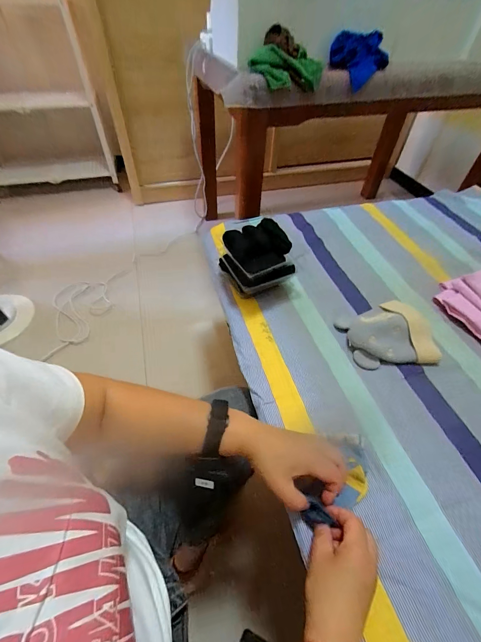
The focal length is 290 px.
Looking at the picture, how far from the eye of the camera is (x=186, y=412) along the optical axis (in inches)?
14.69

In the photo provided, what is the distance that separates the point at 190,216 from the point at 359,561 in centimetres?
158.6

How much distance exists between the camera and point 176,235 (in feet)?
5.26

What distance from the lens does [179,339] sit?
59.50 inches

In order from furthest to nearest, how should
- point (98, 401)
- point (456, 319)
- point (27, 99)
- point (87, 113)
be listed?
1. point (87, 113)
2. point (27, 99)
3. point (456, 319)
4. point (98, 401)

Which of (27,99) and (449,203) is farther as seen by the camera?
(27,99)

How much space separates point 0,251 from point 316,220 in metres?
1.64

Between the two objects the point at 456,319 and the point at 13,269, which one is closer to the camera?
the point at 456,319

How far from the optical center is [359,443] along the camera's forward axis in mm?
401

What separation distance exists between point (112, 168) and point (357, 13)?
1.62 metres

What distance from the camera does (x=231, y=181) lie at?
1880mm

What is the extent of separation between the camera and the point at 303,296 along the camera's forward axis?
63.5 cm

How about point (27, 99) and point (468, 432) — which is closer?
point (468, 432)

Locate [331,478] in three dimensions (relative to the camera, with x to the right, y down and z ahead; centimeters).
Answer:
(11.0, 19.2, 35.2)

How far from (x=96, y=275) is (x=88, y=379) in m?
1.25

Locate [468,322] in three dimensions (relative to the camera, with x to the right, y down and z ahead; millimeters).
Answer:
(444, 3, 565)

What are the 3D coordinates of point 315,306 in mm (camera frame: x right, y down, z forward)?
(159, -30, 614)

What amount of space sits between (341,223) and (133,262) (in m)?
1.02

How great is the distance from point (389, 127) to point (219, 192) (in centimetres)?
104.2

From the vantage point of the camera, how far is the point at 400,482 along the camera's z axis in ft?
1.32

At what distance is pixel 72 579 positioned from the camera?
0.18m

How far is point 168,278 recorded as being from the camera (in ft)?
4.80

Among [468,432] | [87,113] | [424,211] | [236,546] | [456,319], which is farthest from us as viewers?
[87,113]
